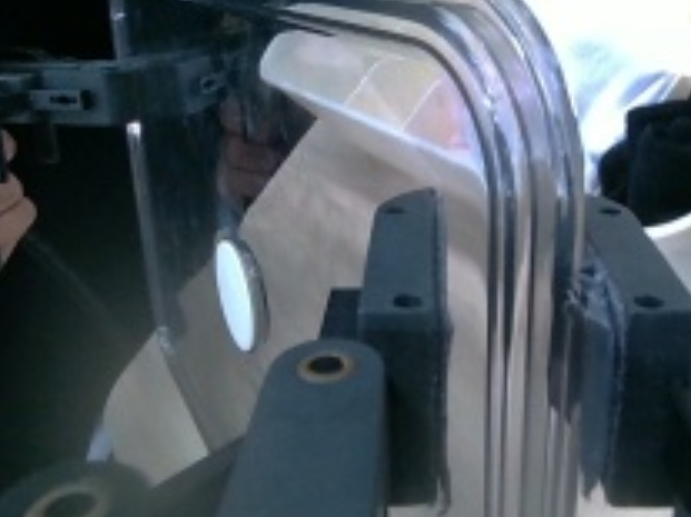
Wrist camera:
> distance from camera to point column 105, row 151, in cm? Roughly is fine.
118 cm
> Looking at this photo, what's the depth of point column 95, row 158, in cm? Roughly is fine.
117 cm
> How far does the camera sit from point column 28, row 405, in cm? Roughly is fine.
129 cm
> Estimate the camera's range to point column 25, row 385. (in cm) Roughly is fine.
127 cm
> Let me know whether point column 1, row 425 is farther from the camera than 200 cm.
no
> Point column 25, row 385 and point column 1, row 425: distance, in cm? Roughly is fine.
8 cm
